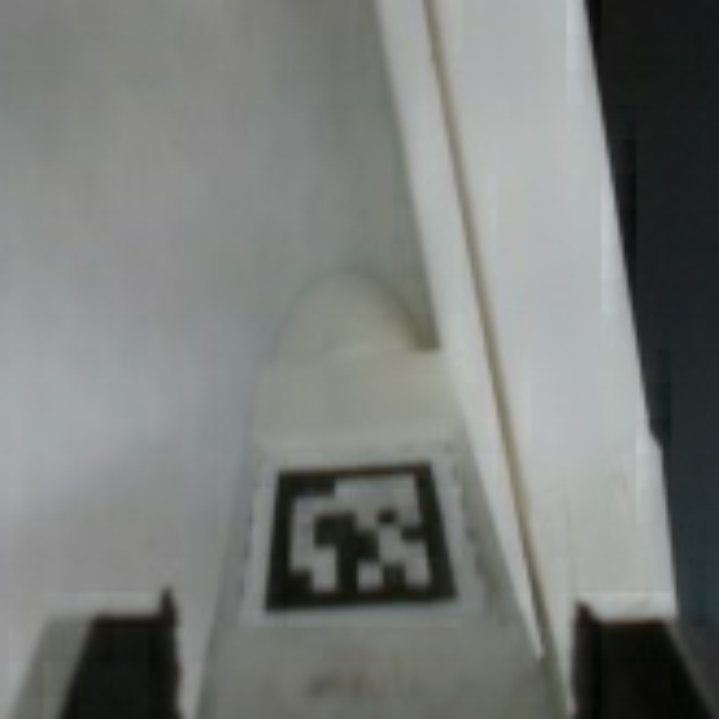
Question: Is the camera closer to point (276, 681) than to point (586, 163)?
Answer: Yes.

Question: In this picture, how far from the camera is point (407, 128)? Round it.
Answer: Roughly 11cm.

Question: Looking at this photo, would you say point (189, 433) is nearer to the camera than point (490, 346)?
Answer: No.

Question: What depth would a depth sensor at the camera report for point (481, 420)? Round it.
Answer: Roughly 11cm.

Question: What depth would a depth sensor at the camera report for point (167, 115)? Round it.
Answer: Roughly 13cm.

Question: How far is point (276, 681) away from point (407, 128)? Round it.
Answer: Roughly 6cm.

